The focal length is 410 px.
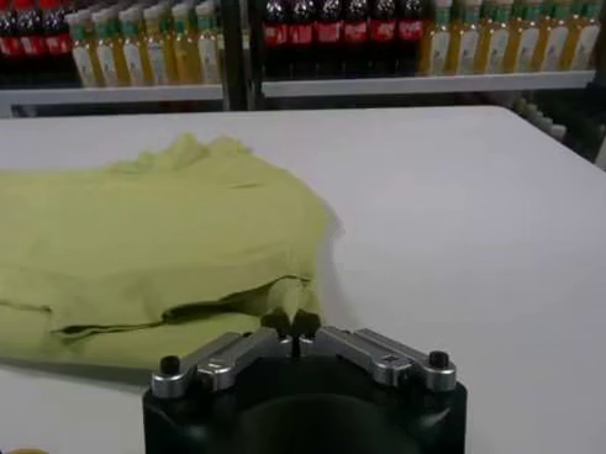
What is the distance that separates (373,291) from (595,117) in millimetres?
1143

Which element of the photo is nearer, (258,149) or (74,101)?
(258,149)

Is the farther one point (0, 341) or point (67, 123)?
point (67, 123)

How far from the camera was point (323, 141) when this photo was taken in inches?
22.50

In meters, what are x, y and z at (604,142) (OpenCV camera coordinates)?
(0.742, -0.208, 1.046)

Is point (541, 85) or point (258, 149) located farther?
point (541, 85)

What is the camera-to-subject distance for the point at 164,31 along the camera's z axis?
110.8 cm

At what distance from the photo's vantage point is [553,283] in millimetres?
320

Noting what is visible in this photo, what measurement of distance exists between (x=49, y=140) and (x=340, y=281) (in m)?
0.52

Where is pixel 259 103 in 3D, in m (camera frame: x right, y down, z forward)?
(-0.122, -0.346, 1.141)

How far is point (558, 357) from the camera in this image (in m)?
0.26

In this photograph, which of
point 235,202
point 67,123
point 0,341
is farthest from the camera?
point 67,123

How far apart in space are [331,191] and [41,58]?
44.02 inches

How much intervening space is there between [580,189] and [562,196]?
30mm

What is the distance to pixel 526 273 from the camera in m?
0.33

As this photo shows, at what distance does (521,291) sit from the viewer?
1.022 feet

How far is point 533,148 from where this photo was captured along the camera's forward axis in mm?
539

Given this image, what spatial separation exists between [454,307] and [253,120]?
45.4 centimetres

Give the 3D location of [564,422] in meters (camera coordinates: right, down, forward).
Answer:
(0.139, 0.104, 0.223)

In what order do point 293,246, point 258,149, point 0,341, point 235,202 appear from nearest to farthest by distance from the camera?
1. point 0,341
2. point 293,246
3. point 235,202
4. point 258,149

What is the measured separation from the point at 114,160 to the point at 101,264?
244 millimetres

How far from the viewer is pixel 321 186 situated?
0.46 m

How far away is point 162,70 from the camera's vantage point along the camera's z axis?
1.14 m
